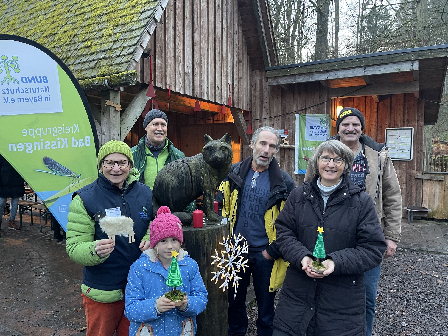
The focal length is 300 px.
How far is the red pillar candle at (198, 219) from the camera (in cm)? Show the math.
Edges: (198, 208), (198, 228)
Actual span ≈ 14.0 cm
Span in pixels = 228 - 208 = 20 px
Depth = focal length * actual span / span in pixels = 300 * 14.0 / 20 = 210.0 cm
